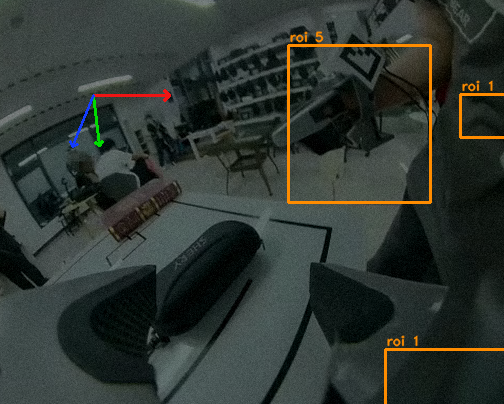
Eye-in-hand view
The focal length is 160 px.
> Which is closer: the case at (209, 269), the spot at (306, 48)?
The case at (209, 269)
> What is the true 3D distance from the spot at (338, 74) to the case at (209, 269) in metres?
0.279 metres
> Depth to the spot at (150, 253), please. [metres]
0.268 metres
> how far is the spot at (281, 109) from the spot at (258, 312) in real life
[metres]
2.985 metres
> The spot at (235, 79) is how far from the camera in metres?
2.450 metres
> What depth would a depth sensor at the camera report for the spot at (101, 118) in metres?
3.034 metres
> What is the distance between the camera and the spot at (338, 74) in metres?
0.152 metres
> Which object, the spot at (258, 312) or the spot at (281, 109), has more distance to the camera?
The spot at (281, 109)
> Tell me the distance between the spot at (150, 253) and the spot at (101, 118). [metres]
5.541 metres
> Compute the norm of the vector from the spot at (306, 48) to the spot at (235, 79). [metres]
1.362 metres
